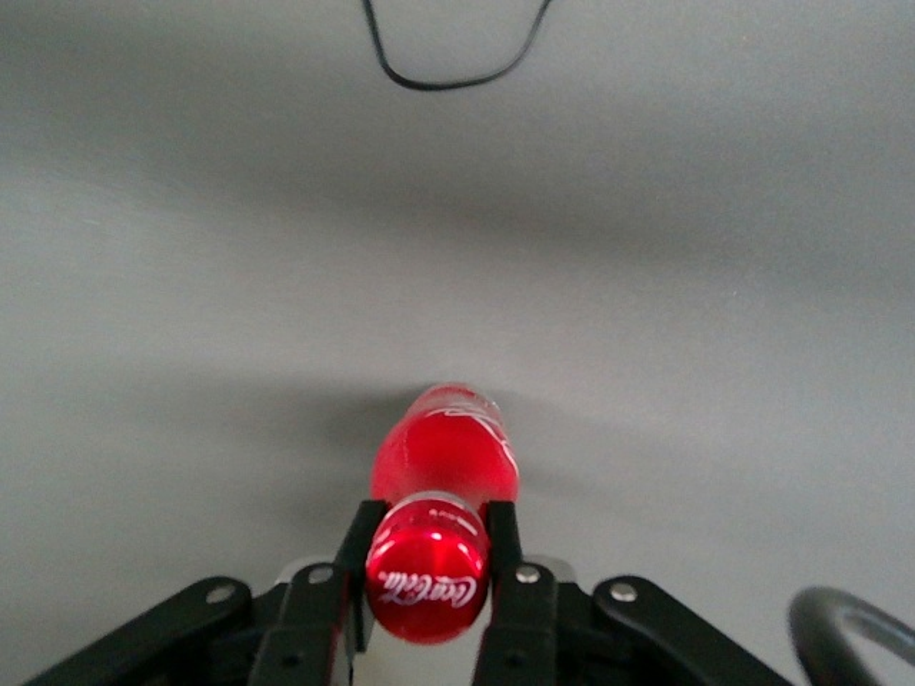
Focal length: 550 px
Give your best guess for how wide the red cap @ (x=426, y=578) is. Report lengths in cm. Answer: ~2.5 centimetres
